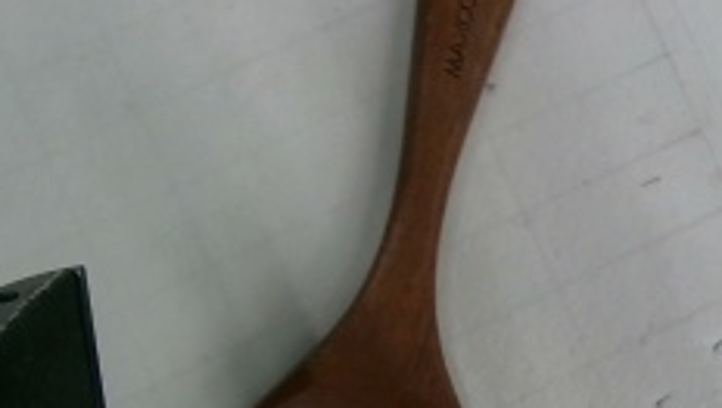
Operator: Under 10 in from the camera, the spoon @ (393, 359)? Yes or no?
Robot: yes
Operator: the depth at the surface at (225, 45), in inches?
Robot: It's roughly 6.1 in from the lens.
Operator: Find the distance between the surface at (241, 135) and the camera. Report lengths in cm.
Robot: It's about 15.2 cm away.
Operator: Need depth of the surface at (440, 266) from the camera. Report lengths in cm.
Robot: About 15.7 cm from the camera.
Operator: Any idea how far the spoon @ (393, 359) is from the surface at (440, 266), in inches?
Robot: Best guess: 1.1 in.
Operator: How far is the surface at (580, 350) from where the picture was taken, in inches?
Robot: Close to 6.1 in.
